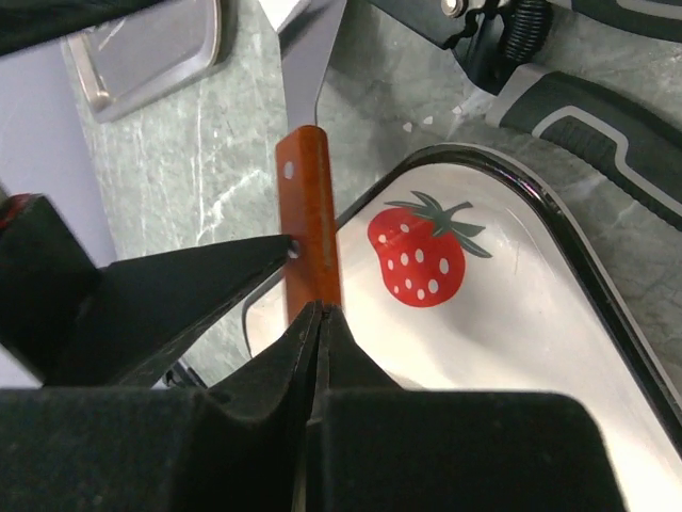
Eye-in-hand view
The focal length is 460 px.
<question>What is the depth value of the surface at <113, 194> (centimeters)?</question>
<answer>Approx. 59.7 cm</answer>
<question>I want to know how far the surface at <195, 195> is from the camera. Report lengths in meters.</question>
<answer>Approx. 0.374 m</answer>
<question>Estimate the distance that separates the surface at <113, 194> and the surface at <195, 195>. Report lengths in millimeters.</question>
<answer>Approx. 287 mm</answer>
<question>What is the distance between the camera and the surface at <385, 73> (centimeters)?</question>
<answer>Approx. 17.8 cm</answer>
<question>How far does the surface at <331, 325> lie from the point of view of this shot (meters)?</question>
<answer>Approx. 0.117 m</answer>
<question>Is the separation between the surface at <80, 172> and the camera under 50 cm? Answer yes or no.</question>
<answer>No</answer>
